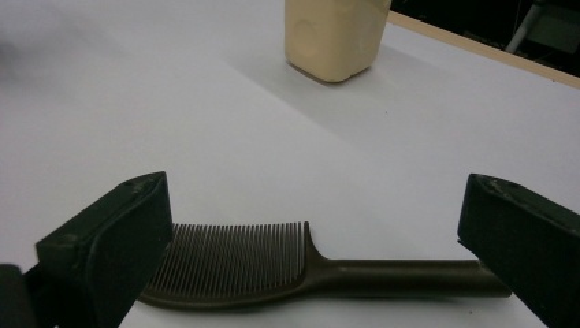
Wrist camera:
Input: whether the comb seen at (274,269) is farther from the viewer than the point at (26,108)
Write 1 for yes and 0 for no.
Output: 0
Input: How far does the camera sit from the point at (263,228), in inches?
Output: ~7.3 inches
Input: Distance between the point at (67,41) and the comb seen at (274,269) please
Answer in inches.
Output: ~14.9 inches
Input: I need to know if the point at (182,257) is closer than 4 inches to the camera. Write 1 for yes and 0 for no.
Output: 0
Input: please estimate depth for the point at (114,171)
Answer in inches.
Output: ~8.5 inches
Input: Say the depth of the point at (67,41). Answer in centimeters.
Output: ~35.3 centimeters
